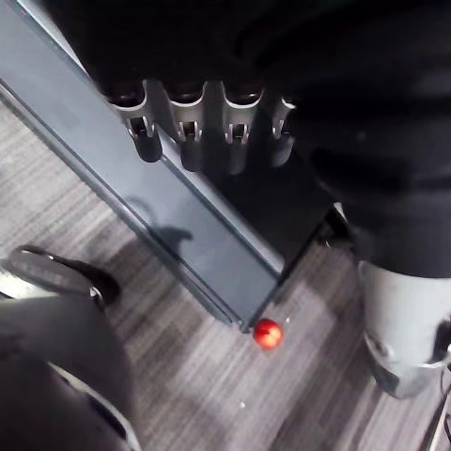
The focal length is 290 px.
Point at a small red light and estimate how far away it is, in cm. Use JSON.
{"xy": [268, 334], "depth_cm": 57.5}
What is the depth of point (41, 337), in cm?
16.9
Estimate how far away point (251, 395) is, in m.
0.624
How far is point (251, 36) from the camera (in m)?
0.058
